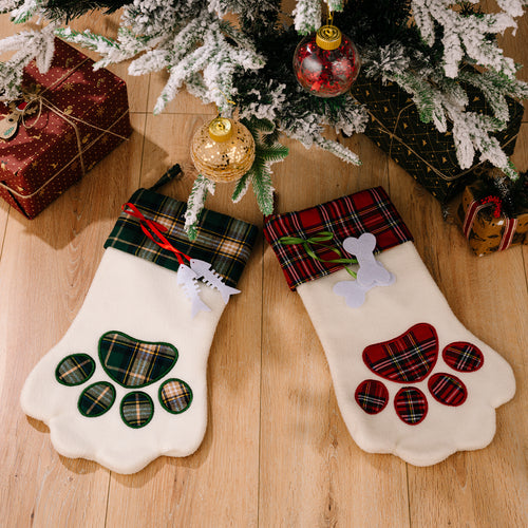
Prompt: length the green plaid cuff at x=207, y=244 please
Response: 0.21 metres

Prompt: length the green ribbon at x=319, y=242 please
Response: 0.12 metres

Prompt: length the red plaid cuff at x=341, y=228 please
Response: 0.20 metres

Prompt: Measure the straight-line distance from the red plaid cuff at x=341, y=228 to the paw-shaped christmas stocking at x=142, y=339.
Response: 0.35 metres

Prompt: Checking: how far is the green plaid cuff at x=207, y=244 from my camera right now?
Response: 1.30 metres

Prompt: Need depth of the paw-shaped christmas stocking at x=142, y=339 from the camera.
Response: 1.25 metres

